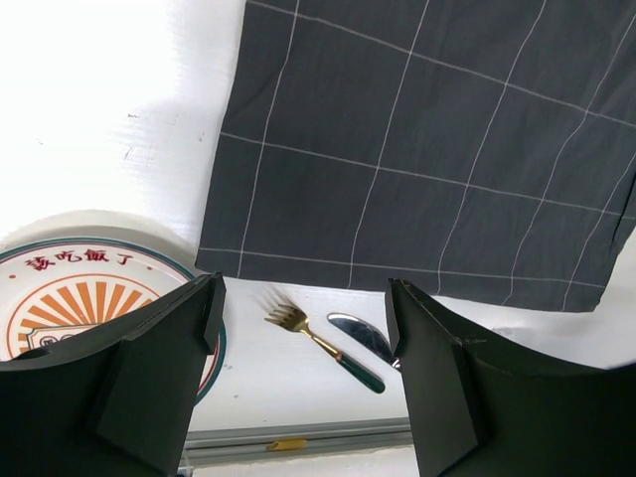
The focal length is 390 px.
lens-to-fork at [324, 345] distance:
391 mm
distance camera to the point at [383, 213]:
343 mm
the point at [59, 67] depth estimate:
237 mm
true distance the point at [1, 201] to the fork at [324, 345]:
287 mm
viewer distance to the point at [317, 228]:
329 mm
deeper of the point at [1, 201] and the point at [279, 318]:
the point at [279, 318]
